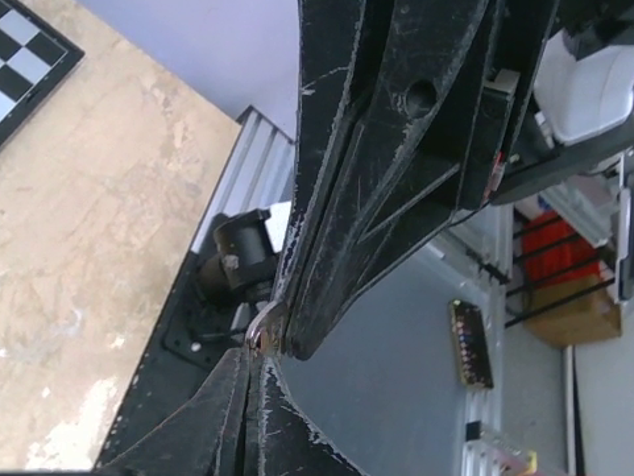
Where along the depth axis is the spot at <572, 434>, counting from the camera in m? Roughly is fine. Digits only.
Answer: 2.68
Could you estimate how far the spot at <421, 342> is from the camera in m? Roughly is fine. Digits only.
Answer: 0.89
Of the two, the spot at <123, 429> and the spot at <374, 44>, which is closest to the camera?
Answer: spot at <374, 44>
